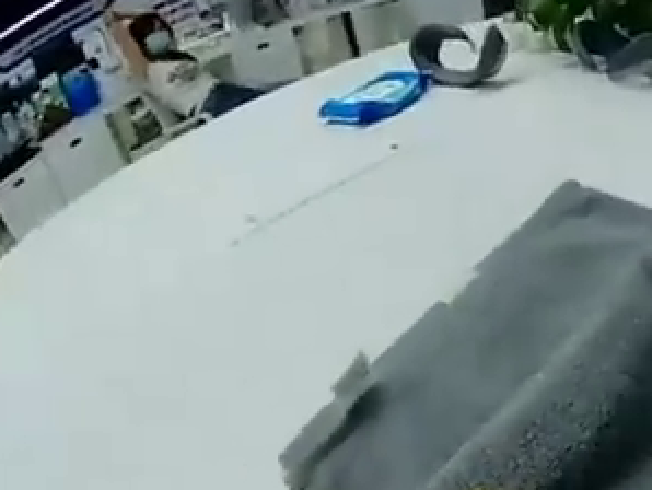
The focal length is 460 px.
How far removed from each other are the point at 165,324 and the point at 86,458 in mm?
149

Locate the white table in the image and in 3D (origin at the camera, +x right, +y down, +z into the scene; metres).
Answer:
[147, 333], at (-0.178, 0.079, 0.425)

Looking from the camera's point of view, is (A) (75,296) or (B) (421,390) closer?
(B) (421,390)

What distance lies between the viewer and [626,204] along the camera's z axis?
13.68 inches

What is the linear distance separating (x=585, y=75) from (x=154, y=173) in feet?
2.61

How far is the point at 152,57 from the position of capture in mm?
2064

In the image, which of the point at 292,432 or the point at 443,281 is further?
the point at 443,281

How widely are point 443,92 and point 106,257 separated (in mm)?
576

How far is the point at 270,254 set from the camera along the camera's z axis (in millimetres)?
459

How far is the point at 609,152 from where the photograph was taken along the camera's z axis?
43.6cm

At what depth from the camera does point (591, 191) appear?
379 millimetres

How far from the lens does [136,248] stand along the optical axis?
597 mm

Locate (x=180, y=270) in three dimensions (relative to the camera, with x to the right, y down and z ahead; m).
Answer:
(-0.164, 0.024, 0.500)

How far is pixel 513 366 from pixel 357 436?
10.4cm

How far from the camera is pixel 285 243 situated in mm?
467

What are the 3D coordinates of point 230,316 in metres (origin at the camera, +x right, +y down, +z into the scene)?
(-0.085, 0.059, 0.399)

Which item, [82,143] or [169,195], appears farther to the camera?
[82,143]

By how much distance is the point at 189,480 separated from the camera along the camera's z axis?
0.27 meters
